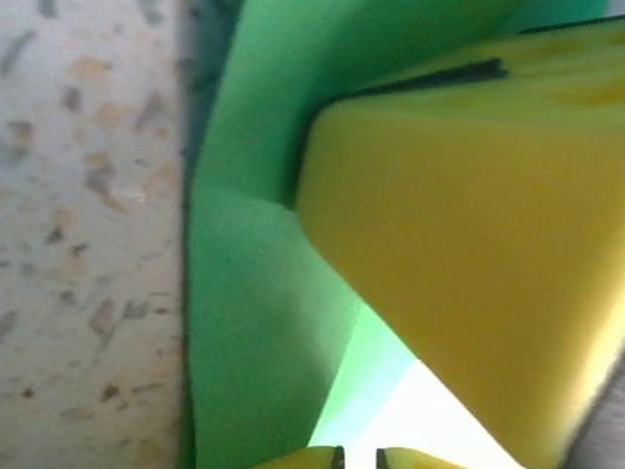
### Compute the depth of the spot at 468,456 in camera coordinates. Tell me briefly.
195 mm or so.

### distance camera the spot at 305,338
Tell me briefly.
Estimated at 83 mm.

### The spot at 383,380 — depth? Tell me briefly.
Its depth is about 112 mm.

